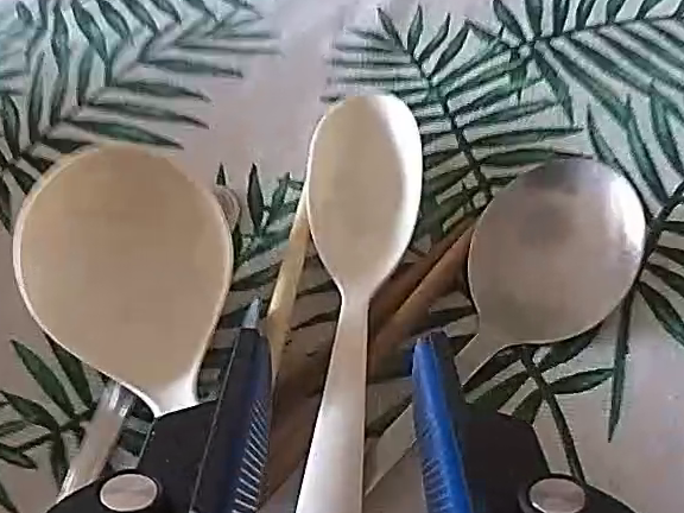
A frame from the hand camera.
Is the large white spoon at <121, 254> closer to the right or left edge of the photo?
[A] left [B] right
A

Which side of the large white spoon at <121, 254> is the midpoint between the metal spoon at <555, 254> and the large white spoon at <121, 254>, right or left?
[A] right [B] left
A

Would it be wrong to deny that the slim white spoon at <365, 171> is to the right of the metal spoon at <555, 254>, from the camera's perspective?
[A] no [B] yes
A

